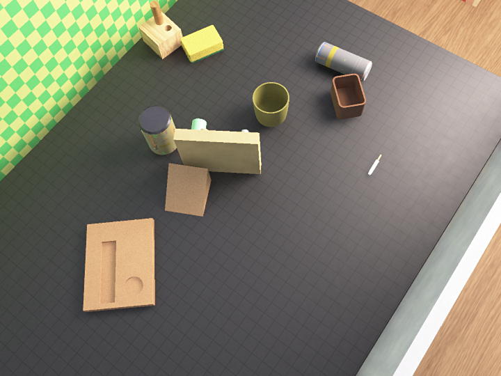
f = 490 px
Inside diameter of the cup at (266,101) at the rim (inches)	3.2
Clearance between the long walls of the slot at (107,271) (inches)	1.3
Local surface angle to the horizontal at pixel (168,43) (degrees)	89
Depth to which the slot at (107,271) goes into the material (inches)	0.3
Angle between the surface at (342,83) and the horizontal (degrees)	90
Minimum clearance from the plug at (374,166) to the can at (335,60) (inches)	7.8
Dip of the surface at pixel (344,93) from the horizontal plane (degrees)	0
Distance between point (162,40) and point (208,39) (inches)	4.6
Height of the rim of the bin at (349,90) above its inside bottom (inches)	2.0
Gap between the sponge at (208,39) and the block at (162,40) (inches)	0.3
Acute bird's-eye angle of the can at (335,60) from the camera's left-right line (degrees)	30
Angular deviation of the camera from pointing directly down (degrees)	23
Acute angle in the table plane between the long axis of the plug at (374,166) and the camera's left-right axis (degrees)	57
